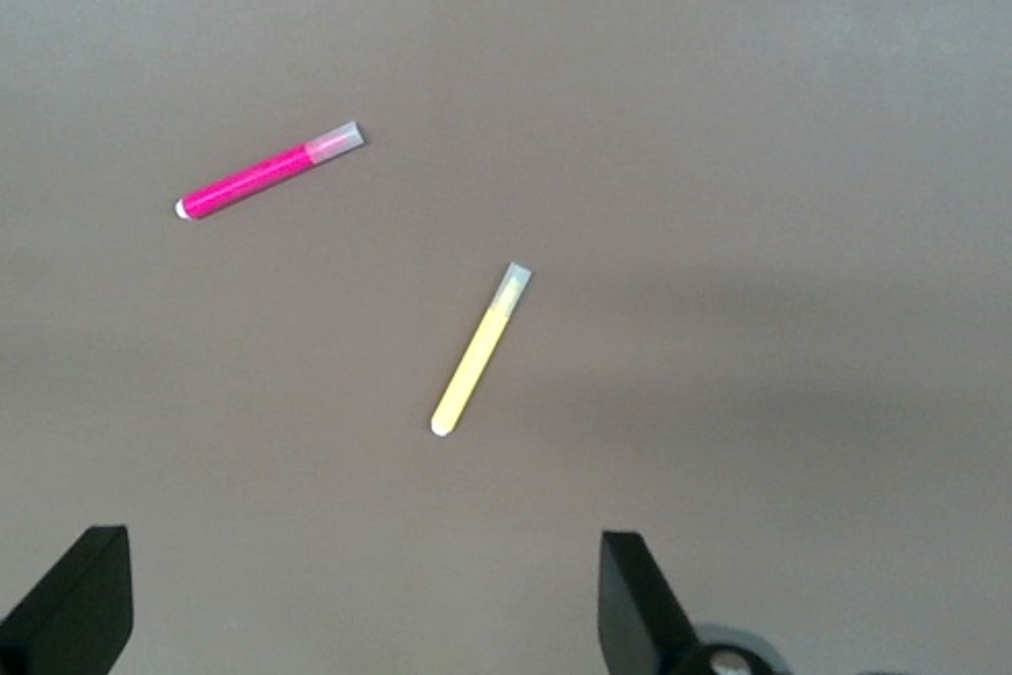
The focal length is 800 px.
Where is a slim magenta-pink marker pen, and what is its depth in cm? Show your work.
Pixel: (291, 163)
Endpoints: (178, 213), (359, 131)
Span in pixels = √((359 - 178)² + (213 - 131)²) = 199 px
Physical span ≈ 13.3 cm
Distance from the camera = focal length × physical span / span in pixels = 800 × 13.3 / 199 = 53.5 cm
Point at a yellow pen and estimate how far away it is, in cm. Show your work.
Pixel: (488, 334)
Endpoints: (437, 435), (522, 266)
Span in pixels = √((522 - 437)² + (435 - 266)²) = 189 px
Physical span ≈ 13.5 cm
Distance from the camera = focal length × physical span / span in pixels = 800 × 13.5 / 189 = 57.1 cm
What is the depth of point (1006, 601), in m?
0.587
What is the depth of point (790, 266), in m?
0.537
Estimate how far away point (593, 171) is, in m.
0.526
